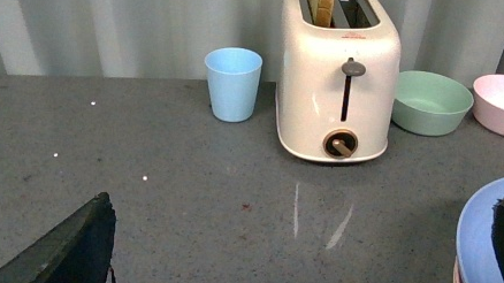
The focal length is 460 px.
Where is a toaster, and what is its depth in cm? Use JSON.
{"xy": [336, 84], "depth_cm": 48.8}
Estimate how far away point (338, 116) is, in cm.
51.0
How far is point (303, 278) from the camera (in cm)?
41.8
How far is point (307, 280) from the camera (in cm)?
41.7
